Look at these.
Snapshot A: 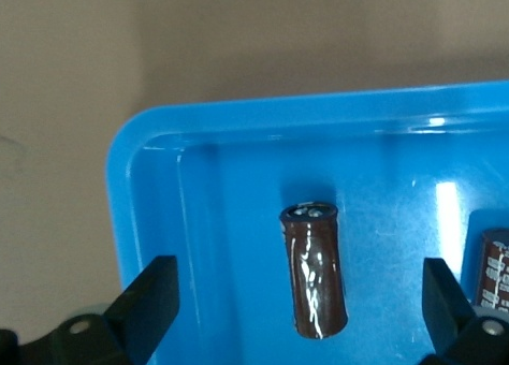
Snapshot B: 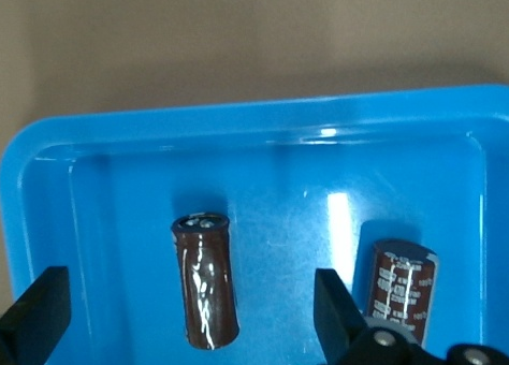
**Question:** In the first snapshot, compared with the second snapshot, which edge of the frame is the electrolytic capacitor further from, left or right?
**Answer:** Left.

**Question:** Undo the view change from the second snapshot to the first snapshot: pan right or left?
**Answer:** Right.

